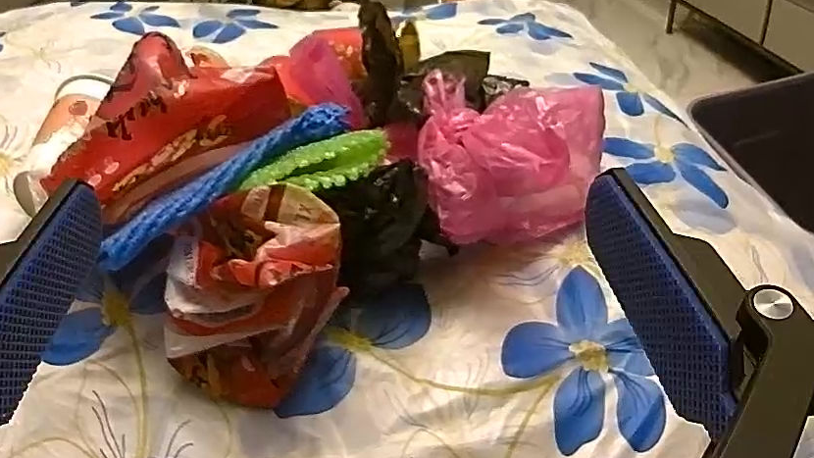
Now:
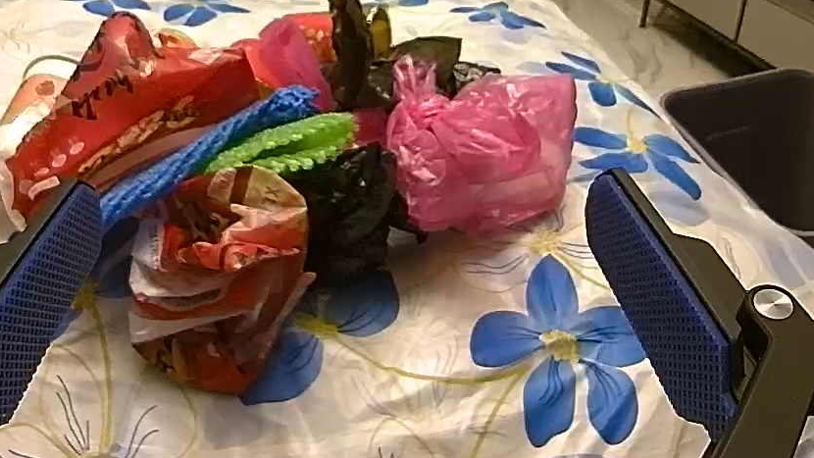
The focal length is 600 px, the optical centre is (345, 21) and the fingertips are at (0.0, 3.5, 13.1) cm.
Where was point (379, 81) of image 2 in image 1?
[408, 96]
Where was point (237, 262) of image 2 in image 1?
[272, 279]
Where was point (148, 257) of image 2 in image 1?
[183, 274]
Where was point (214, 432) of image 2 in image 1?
[248, 445]
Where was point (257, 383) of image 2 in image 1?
[291, 397]
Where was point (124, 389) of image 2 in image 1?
[159, 404]
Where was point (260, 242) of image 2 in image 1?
[294, 259]
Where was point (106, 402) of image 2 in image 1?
[141, 416]
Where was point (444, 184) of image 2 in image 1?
[476, 197]
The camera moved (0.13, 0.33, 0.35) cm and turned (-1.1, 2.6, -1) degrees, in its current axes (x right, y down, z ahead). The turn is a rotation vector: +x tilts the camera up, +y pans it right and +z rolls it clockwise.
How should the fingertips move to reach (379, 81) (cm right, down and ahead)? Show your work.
In image 1: (408, 96)
Lens distortion: small
Without the rotation = (408, 96) rotated by (1.1, -2.6, 1) degrees = (379, 85)
Parallax in y = 85 - 81 = 4 px, too small to triangulate
Depth ~ 37.3 cm
Right of the camera = (x - centre x) * depth / focal length = (379 - 345) * 37.3 / 600 = 2.1 cm
Down from the camera = (y - centre y) * depth / focal length = (81 - 21) * 37.3 / 600 = 3.7 cm
Offset = (right, down, depth) - fingertips = (2.1, 3.7, 37.3) - (0.0, 3.5, 13.1) = (2.1, 0.2, 24.2) cm
Between the fingers? no
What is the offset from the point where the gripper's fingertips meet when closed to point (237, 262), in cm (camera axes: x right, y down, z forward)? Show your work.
In image 1: (272, 279)
Lens distortion: too large to triangulate
Depth ~ 20.0 cm
Right of the camera ~ -3.9 cm
Down from the camera ~ 8.6 cm
Offset = (right, down, depth) - fingertips = (-3.9, 8.6, 20.0) - (0.0, 3.5, 13.1) = (-3.9, 5.1, 6.9) cm
Between the fingers? no
